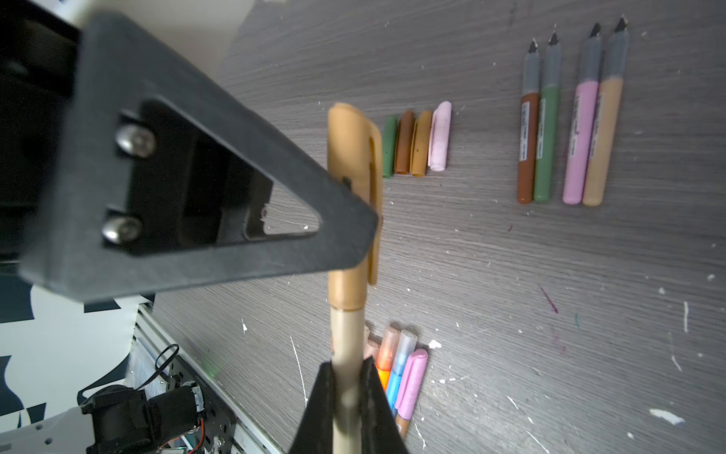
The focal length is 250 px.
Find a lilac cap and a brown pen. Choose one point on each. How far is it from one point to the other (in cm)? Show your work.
Lilac cap: pixel (414, 371), depth: about 22.3 cm
Brown pen: pixel (530, 86), depth: about 19.7 cm
Gap across the image: about 23.7 cm
Depth gap = 22.3 - 19.7 = 2.6 cm
Total distance = sqrt(gap across the image^2 + depth gap^2) = sqrt(23.7^2 + 2.6^2) = 23.8 cm
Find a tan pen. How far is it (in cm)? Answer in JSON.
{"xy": [354, 136], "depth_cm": 6.9}
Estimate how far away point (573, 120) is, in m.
0.182
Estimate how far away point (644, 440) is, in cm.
15.6
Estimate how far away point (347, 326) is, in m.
0.076
